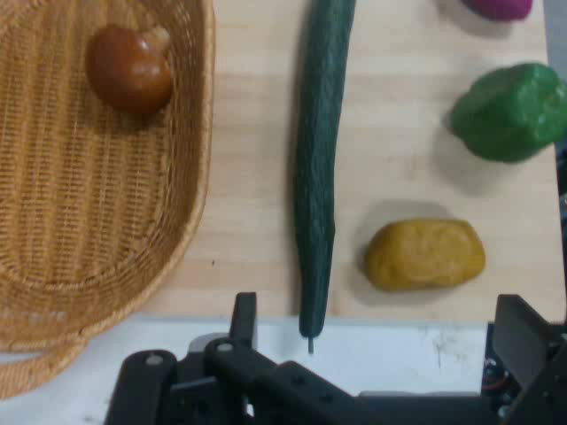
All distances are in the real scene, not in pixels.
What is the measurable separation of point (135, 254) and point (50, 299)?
0.251 feet

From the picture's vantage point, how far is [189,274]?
453mm

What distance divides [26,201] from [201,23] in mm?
211

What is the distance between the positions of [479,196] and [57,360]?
1.206 ft

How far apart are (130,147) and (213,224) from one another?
0.098m

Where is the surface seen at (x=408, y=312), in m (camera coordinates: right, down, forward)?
(0.104, 0.084, 0.448)

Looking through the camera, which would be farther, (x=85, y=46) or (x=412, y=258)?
(x=85, y=46)

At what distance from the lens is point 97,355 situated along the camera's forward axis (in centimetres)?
44.4

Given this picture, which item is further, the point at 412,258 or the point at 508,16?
the point at 508,16

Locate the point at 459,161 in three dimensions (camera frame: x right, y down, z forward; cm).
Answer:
(15.2, -4.4, 46.7)

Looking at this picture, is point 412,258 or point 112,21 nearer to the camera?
point 412,258

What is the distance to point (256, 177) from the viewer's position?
466 millimetres

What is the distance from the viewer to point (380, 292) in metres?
0.450

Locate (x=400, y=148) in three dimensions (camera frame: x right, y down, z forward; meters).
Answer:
(0.101, -0.056, 0.469)

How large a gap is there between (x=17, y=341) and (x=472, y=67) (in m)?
0.433

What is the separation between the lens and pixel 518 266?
45.4 cm

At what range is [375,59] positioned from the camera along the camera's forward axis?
0.481 meters

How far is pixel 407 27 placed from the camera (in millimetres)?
486

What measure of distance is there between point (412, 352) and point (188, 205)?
218 millimetres

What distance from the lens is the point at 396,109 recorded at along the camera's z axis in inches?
18.68

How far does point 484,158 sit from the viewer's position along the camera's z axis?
1.516 feet
